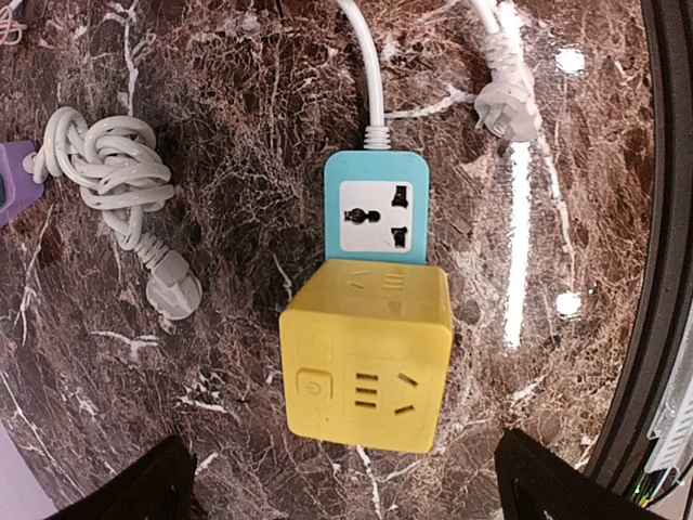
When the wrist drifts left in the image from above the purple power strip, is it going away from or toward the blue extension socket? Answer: away from
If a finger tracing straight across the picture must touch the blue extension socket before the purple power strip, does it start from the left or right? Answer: right
